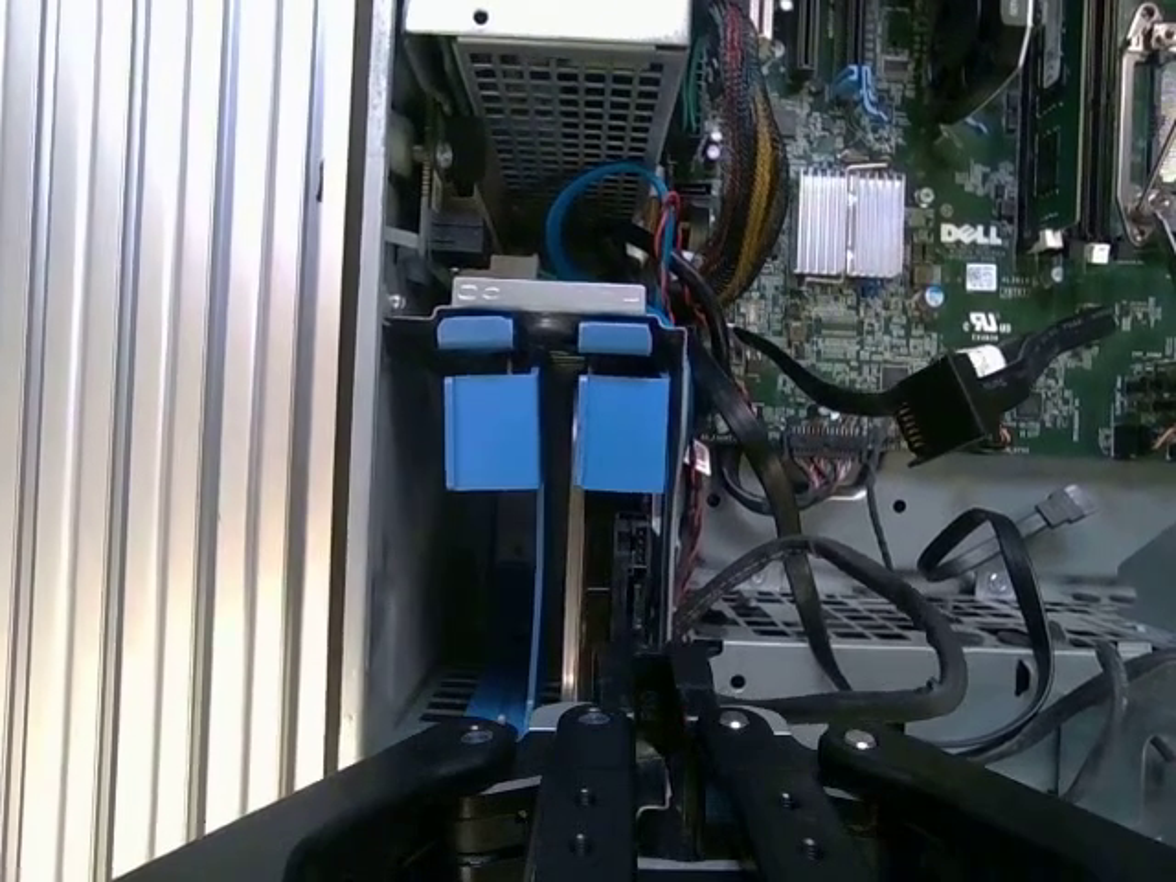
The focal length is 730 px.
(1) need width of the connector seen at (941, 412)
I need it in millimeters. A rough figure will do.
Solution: 14
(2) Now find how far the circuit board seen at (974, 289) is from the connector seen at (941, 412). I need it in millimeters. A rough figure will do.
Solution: 222
